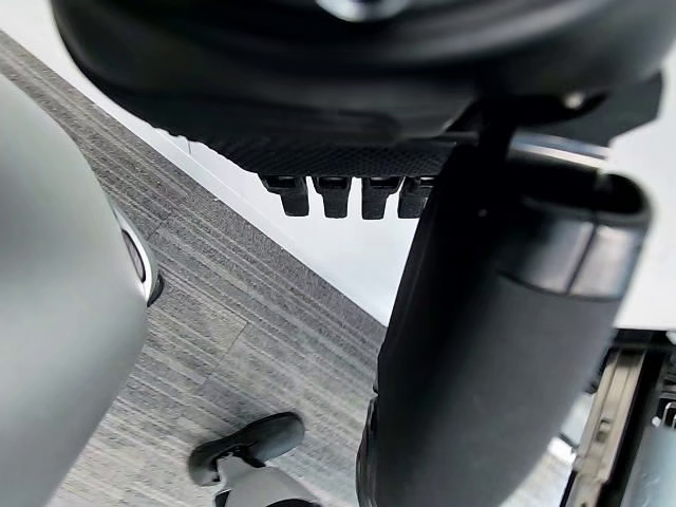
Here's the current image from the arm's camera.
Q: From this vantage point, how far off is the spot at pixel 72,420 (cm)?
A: About 15.7 cm
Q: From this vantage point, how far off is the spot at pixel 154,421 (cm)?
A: About 49.8 cm
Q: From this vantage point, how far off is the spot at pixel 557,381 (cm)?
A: About 4.5 cm
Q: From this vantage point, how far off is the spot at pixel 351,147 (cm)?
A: About 6.0 cm
